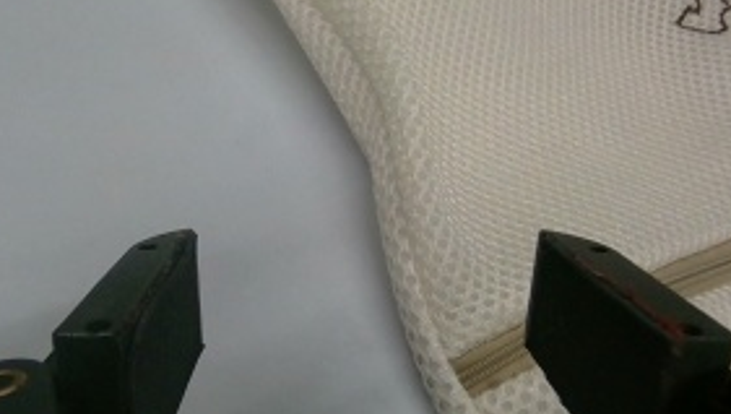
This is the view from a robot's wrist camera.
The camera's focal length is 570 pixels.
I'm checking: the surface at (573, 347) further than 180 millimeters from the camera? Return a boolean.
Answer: False
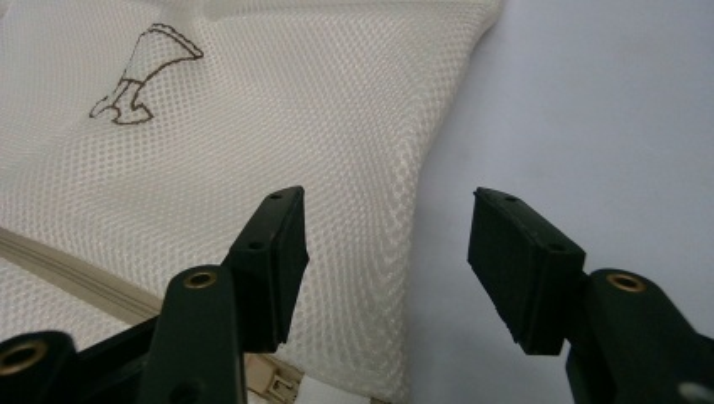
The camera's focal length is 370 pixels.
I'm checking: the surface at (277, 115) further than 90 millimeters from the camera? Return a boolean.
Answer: True
